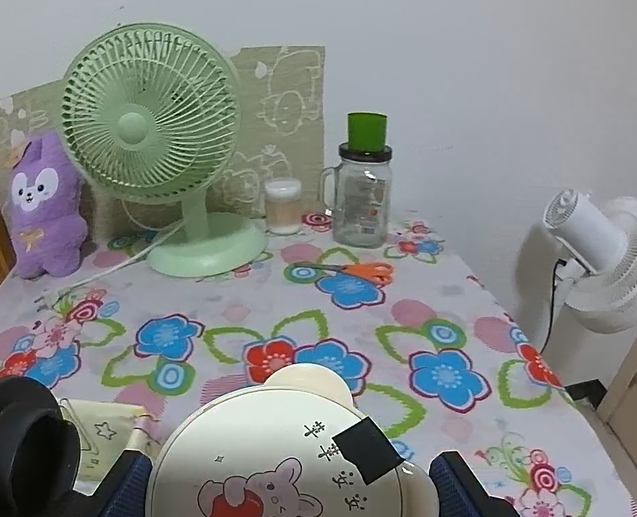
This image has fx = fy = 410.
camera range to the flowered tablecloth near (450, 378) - 36.9 centimeters
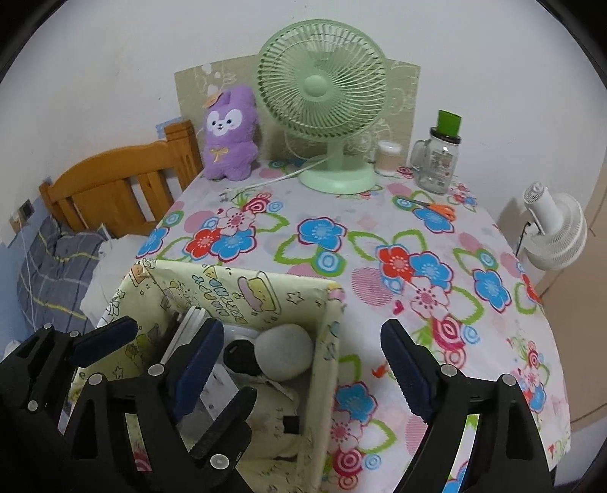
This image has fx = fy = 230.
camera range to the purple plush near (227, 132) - 43.2 centimeters
